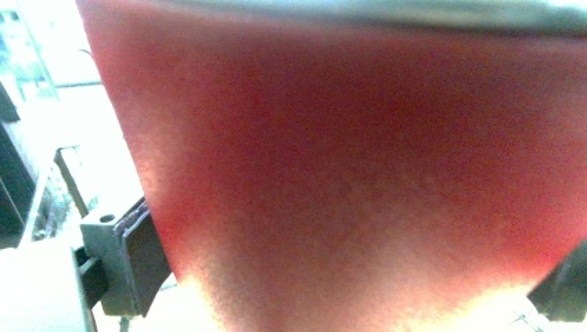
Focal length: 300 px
sensor-to-spot at pixel (74, 94) distance (meters) = 1.89
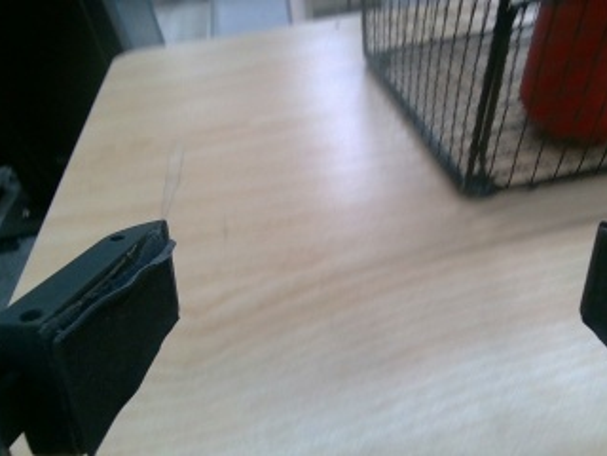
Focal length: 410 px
sensor-to-spot at pixel (376, 373) distance (meters) = 0.16
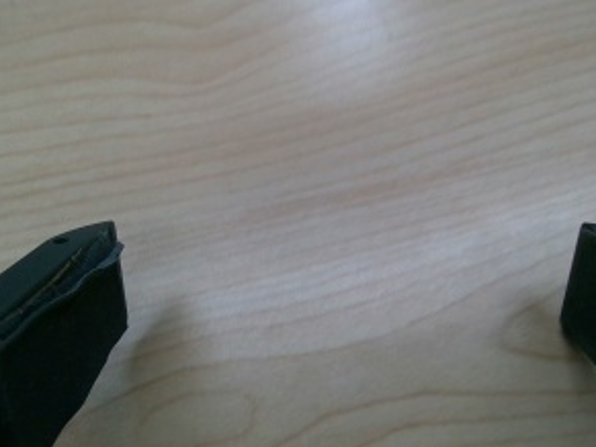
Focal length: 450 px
sensor-to-spot at pixel (48, 316) distance (meters) = 0.06
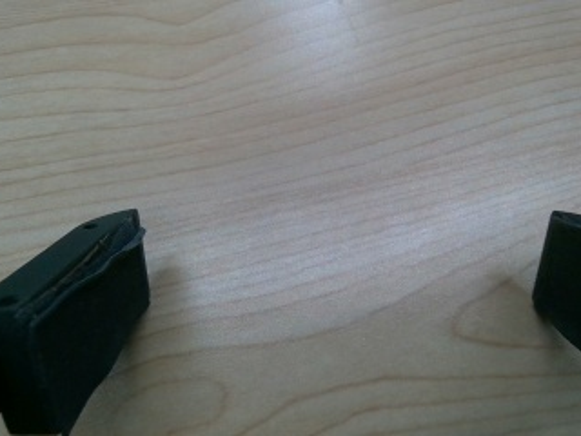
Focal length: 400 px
sensor-to-spot at pixel (447, 369) distance (meters) = 0.09
